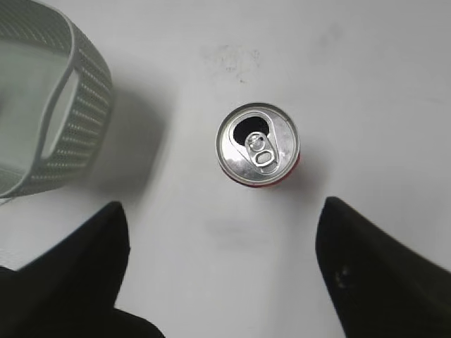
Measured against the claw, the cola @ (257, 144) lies right.
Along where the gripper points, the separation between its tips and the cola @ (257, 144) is 95 mm.
